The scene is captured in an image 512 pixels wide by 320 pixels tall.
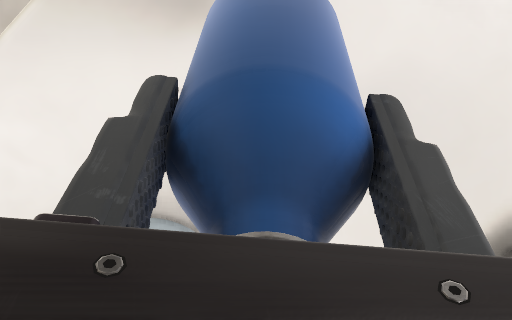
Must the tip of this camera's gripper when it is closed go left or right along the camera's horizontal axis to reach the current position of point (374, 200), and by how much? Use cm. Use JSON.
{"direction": "right", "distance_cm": 2.9}

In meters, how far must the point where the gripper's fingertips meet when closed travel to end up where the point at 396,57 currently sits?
0.17

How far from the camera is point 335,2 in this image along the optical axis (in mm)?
288

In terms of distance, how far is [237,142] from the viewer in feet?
0.39

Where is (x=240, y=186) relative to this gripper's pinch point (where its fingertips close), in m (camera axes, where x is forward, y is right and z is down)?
(-0.048, -0.008, 0.022)

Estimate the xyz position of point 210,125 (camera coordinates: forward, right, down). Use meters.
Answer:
(0.124, -0.012, -0.009)

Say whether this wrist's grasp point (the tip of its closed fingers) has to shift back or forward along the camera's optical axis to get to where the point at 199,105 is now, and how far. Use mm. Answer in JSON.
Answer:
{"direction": "back", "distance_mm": 34}

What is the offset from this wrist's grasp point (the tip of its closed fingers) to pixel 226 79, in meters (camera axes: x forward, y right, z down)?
(-0.034, -0.013, -0.005)

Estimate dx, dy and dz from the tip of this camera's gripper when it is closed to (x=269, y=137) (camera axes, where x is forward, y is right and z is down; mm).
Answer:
(-45, -2, 11)

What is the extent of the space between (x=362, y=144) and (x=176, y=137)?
1.97 inches

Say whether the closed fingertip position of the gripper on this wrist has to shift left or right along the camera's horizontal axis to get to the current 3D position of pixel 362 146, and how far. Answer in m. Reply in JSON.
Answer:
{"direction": "right", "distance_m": 0.024}

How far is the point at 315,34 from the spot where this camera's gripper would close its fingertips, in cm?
2.9

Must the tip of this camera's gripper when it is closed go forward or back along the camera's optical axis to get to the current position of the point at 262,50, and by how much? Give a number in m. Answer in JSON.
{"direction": "back", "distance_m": 0.026}

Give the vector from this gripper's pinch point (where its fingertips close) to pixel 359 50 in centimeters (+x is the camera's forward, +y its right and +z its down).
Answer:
(14.1, 5.9, -5.2)

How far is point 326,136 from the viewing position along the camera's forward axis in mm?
123

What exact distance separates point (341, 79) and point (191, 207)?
55mm

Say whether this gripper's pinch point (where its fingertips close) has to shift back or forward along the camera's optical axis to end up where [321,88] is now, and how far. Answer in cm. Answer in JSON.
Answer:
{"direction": "back", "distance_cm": 3.6}

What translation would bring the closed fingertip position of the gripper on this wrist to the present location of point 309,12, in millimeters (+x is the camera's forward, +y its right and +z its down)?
(9, 14, -36)

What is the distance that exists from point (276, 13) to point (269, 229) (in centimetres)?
8.6

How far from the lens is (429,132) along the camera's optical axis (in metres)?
0.34
